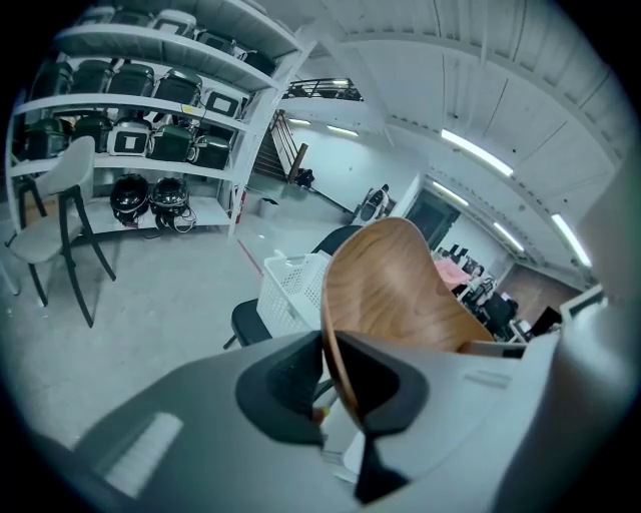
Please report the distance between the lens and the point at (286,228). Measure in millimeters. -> 2186
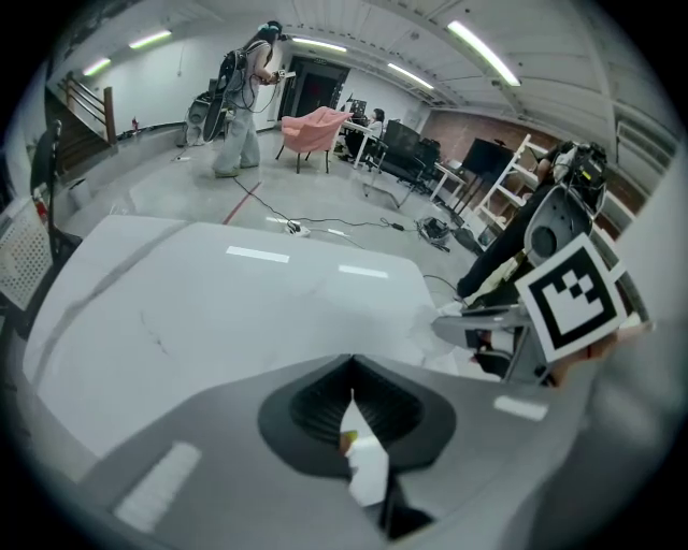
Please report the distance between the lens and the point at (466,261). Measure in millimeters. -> 1725
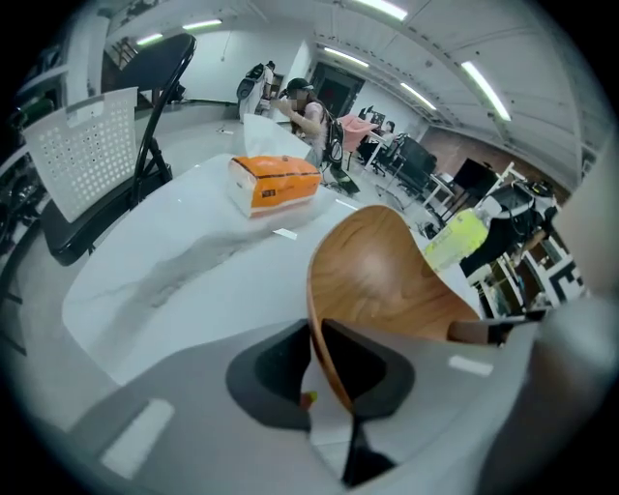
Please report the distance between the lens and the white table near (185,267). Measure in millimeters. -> 139
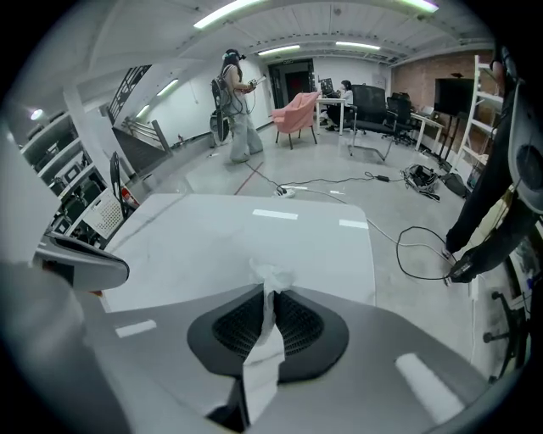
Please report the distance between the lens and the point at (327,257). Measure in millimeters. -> 214
